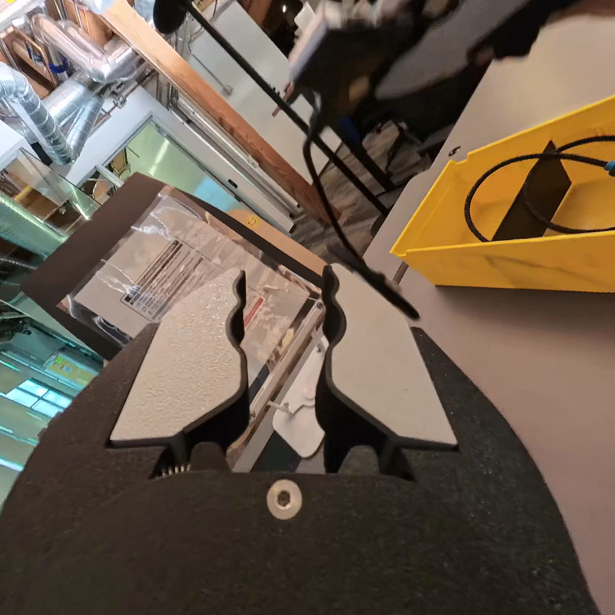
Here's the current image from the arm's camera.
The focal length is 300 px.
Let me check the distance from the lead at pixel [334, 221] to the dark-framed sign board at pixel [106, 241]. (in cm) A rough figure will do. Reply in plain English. They're about 37 cm apart.
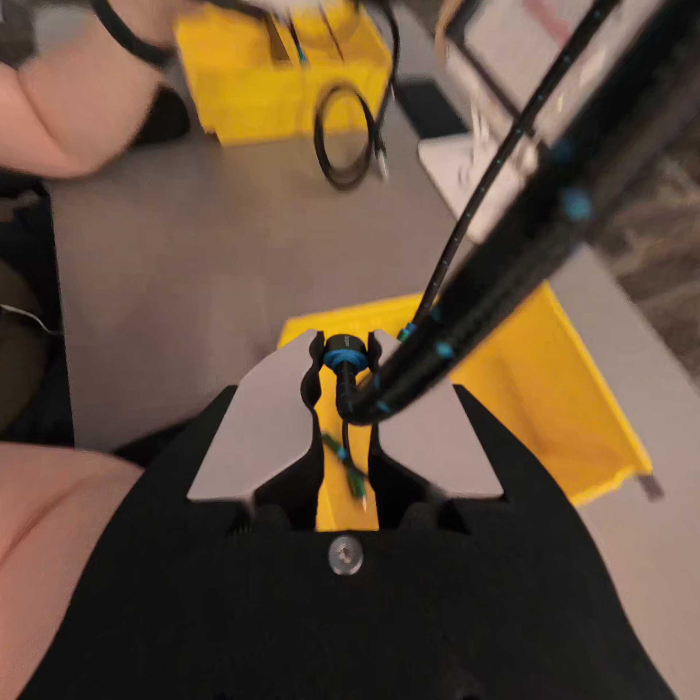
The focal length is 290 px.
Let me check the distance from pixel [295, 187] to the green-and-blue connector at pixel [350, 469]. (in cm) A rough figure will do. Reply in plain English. They're about 42 cm apart.
